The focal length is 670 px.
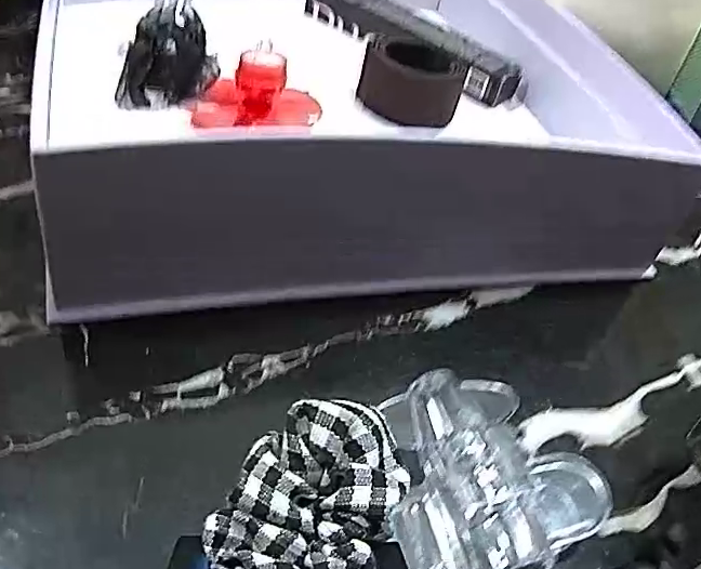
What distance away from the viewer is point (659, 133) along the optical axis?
9.37 inches

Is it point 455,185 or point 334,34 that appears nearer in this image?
point 455,185

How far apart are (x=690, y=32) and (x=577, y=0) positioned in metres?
0.08

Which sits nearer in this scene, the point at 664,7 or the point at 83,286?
the point at 83,286

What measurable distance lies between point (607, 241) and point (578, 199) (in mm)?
31

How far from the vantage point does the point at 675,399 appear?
0.21 m

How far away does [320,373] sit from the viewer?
0.600 feet

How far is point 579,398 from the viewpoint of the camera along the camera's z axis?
19.9 centimetres

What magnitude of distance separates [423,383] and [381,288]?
35mm

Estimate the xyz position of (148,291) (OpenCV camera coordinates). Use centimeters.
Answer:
(-5.6, 0.1, 18.0)

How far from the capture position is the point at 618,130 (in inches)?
10.24

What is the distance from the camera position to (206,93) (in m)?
0.25

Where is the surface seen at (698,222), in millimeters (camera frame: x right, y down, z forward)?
(172, -36, 297)

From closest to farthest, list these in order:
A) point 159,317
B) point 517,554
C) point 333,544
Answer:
point 333,544
point 517,554
point 159,317

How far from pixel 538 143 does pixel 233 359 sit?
106 millimetres

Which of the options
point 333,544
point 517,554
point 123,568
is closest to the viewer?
point 333,544

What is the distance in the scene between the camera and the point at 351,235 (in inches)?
7.43

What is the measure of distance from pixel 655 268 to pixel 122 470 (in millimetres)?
220

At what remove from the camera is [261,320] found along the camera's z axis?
0.19 metres

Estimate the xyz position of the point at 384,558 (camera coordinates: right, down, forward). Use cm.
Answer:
(0.6, 4.6, 10.5)

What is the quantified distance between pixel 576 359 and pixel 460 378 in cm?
4.6

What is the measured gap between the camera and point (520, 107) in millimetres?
317
